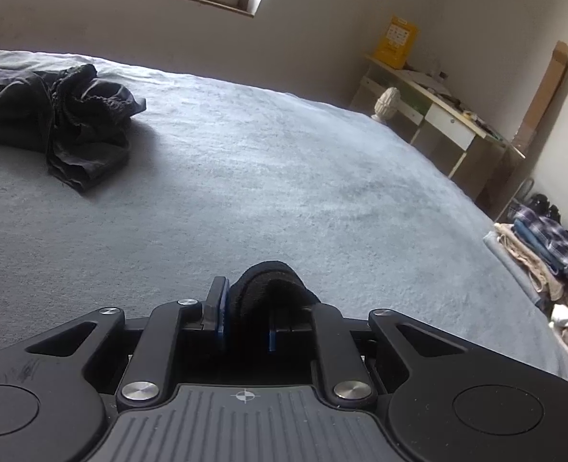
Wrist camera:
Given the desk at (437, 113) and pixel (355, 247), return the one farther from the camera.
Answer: desk at (437, 113)
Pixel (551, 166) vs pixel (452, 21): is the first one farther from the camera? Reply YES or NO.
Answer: NO.
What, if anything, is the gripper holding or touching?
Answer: A piece of black fabric
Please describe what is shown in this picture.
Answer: A black gripper with dark fabric between its fingers is positioned over a bed with a greyish-blue cover, with a dark garment lying on the bed, a pile of folded clothes to the right, and a desk holding a yellow object in the background.
